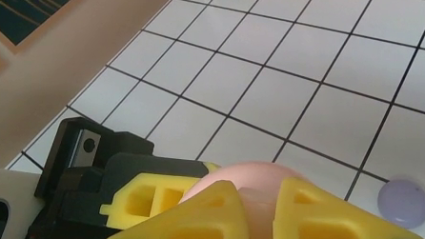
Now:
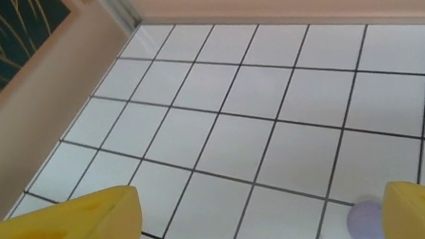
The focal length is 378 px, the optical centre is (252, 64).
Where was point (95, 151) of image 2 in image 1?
[137, 81]
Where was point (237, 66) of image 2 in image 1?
[291, 23]
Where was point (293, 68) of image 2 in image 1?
[350, 34]
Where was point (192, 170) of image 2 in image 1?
[227, 116]
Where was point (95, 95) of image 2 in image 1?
[146, 29]
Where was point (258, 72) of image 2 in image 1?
[312, 33]
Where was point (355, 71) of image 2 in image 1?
[417, 48]
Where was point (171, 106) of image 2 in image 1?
[217, 51]
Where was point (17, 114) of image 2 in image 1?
[71, 33]
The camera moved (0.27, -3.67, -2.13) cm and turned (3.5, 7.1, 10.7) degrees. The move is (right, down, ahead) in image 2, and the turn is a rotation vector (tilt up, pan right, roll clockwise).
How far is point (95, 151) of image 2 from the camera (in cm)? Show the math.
In image 1: (137, 81)
Lens distortion: small
With the camera's turn undone = (137, 81) rotated by (-3.5, -7.1, -10.7) degrees = (91, 132)
Parallax in y = 132 − 151 = -19 px
Pixels from centre = 132 − 64 = 68 px
Depth = (focal length × move down − pixels from centre × move ahead) / parallax = (378 × (-3.67) − 68 × (-2.13)) / (-19) = (-1387.26 − (-144.84)) / (-19) = -1242.42 / (-19) = 65.4 cm
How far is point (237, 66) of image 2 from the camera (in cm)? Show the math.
In image 1: (291, 23)
Lens distortion: small
With the camera's turn undone = (291, 23) rotated by (-3.5, -7.1, -10.7) degrees = (238, 44)
Parallax in y = 44 − 66 = -22 px
Pixels from centre = 44 − 64 = -20 px
Depth = (focal length × move down − pixels from centre × move ahead) / parallax = (378 × (-3.67) − (-20) × (-2.13)) / (-22) = (-1387.26 − 42.6) / (-22) = -1429.86 / (-22) = 65.0 cm
